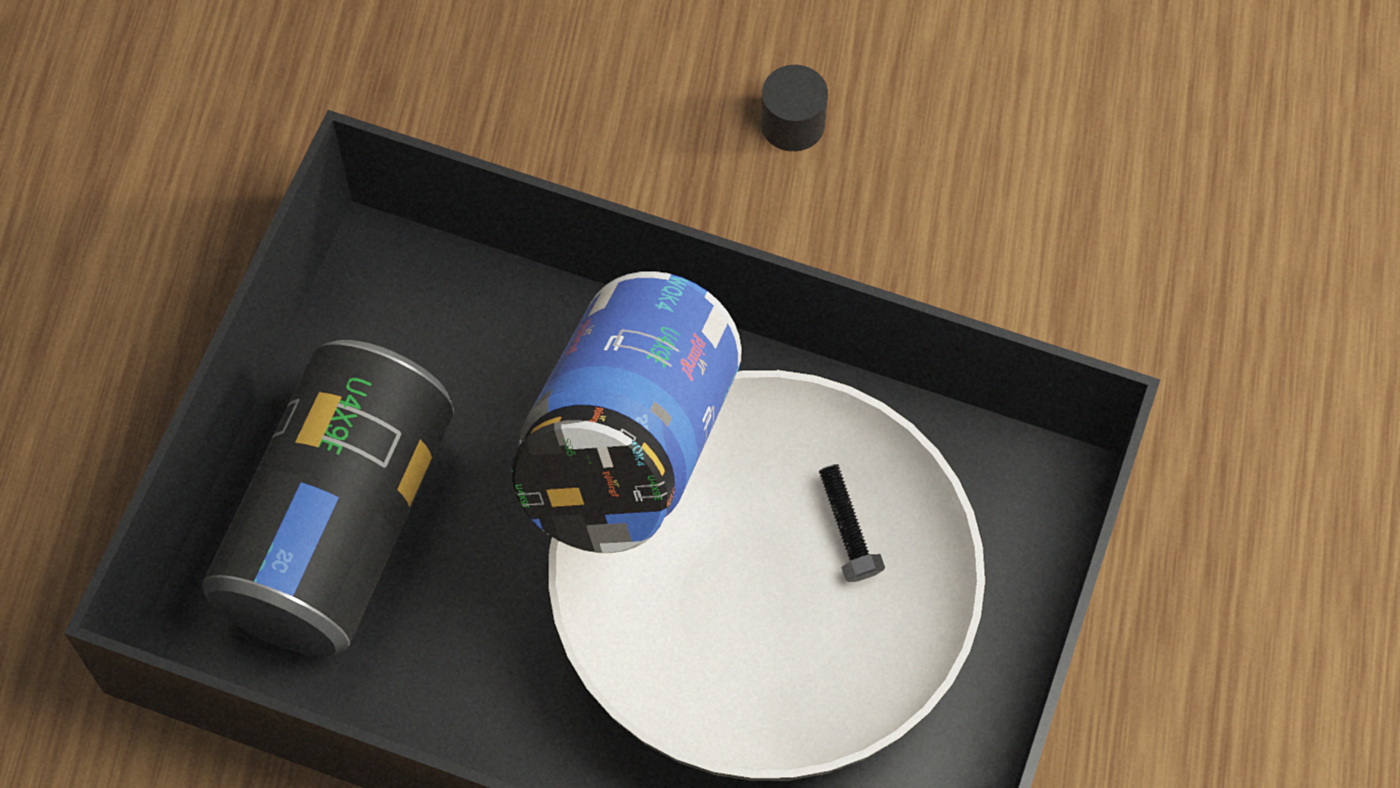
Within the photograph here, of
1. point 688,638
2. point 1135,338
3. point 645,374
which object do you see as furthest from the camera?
point 1135,338

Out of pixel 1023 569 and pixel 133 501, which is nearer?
pixel 133 501

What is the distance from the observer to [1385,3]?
1.217 m

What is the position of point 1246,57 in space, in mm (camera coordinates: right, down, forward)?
(263, -162, 1203)

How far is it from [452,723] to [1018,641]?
24.4cm

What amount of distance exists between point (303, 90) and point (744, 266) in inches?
9.95

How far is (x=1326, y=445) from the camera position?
3.661ft

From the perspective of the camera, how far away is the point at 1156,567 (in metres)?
1.090

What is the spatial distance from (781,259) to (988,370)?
10.3 cm

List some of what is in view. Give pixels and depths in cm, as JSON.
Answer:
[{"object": "jar", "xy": [626, 413], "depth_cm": 95.3}, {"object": "can", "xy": [329, 498], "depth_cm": 102.9}]

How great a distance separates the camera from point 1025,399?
1096mm

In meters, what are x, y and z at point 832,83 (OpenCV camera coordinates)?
(0.063, -0.149, 1.195)

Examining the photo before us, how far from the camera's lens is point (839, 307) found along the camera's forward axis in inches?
42.62

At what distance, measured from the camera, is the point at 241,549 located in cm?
102.2

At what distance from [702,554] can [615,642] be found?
0.059 meters

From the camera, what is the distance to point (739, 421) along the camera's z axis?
1.087m

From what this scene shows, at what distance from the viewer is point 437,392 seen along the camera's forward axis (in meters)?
1.066

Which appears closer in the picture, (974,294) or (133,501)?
(133,501)
